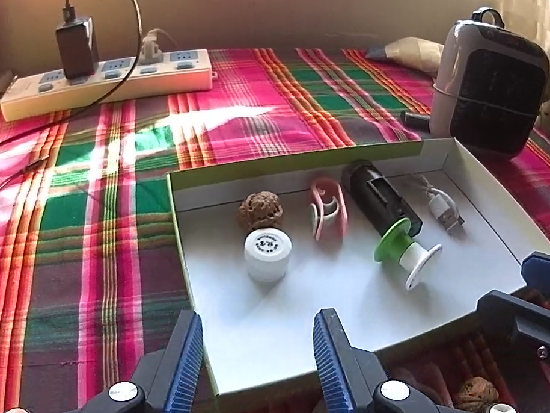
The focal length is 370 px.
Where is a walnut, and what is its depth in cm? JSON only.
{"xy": [261, 211], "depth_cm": 22.3}
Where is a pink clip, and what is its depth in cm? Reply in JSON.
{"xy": [327, 209], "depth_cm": 24.5}
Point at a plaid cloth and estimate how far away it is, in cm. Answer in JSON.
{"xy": [64, 285], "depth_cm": 20.9}
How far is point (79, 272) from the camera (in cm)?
21.7
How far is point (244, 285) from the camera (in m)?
0.215
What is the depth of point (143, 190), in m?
0.270
